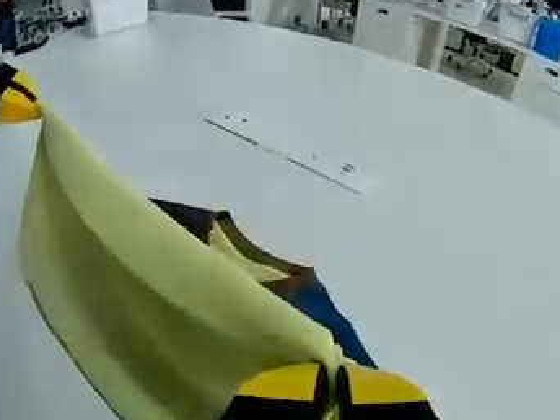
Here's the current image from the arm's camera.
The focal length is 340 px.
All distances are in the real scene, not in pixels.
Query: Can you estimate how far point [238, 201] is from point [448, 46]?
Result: approximately 430 cm
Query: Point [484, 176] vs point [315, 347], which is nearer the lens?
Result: point [315, 347]
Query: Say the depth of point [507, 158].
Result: approximately 50 cm
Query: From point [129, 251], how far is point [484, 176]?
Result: approximately 49 cm
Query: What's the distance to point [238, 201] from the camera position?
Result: approximately 40 cm
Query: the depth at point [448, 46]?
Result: approximately 355 cm
